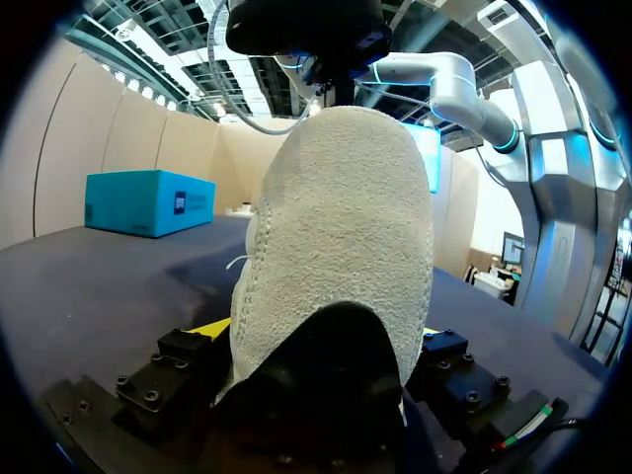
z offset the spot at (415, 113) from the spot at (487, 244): 1.60 metres
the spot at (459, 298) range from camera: 0.26 metres
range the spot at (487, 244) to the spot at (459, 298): 2.81 metres
